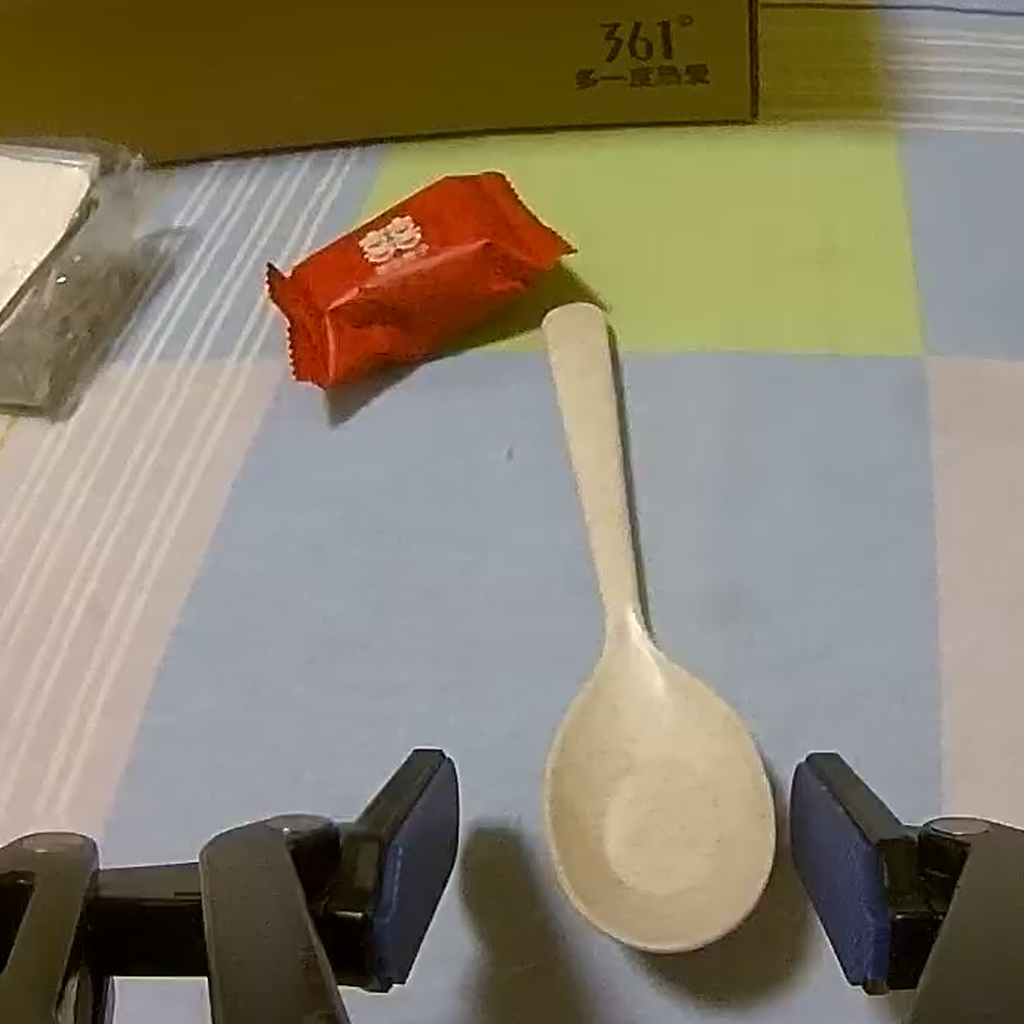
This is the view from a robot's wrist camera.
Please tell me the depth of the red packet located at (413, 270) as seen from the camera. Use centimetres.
Maybe 24.3 centimetres.
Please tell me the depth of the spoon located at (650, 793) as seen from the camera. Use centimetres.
Maybe 15.1 centimetres.
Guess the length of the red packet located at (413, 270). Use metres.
I make the red packet located at (413, 270) about 0.065 metres.
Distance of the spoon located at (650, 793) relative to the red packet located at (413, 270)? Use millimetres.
Around 141 millimetres.
